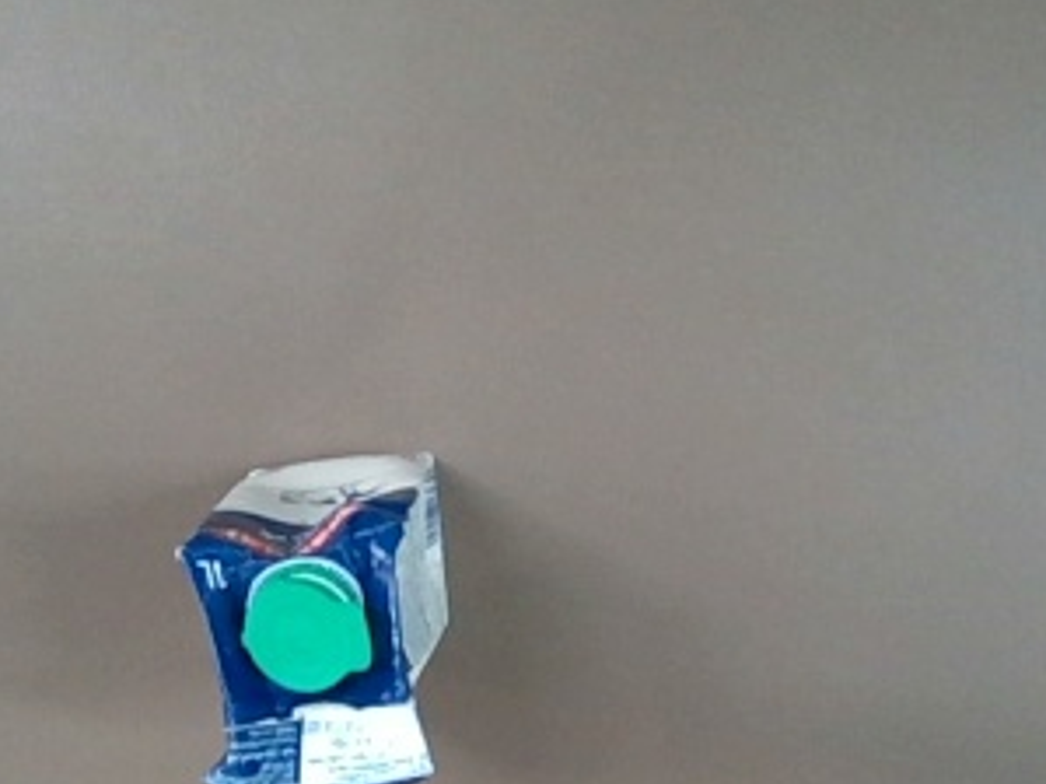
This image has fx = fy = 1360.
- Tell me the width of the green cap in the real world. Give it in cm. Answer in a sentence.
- In reality, the green cap is 3.3 centimeters wide.
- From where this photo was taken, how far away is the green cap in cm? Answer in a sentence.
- The green cap sits 34.7 centimeters from the camera.
